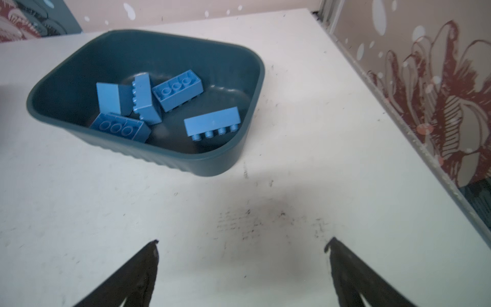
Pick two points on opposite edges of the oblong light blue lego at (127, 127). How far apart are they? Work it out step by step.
Physical span: about 7.1 cm
Edges: (94, 120), (150, 133)
Apparent span = sqrt((150 - 94)^2 + (133 - 120)^2) = 57 px
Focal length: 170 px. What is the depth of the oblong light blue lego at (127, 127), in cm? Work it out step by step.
Depth = focal length * physical span / apparent span = 170 * 7.1 / 57 = 21.2 cm
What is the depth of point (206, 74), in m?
0.263
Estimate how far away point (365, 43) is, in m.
0.349
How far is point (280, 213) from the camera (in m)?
0.186
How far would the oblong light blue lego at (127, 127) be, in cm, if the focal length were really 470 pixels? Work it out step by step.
Depth = focal length * physical span / apparent span = 470 * 7.1 / 57 = 58.5 cm
